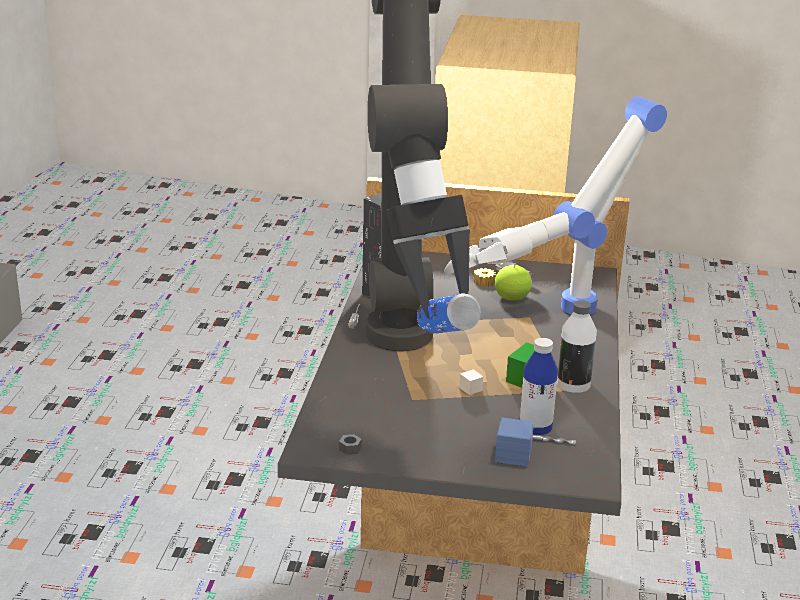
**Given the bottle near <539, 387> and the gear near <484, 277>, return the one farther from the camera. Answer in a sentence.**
Of the bottle near <539, 387> and the gear near <484, 277>, the more distant from the viewpoint is the gear.

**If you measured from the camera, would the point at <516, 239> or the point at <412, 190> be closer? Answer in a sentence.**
From the camera's viewpoint, the closer of the point at <516, 239> and the point at <412, 190> is the point at <412, 190>.

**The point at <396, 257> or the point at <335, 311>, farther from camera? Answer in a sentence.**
Of the point at <396, 257> and the point at <335, 311>, the one with the larger depth is the point at <335, 311>.

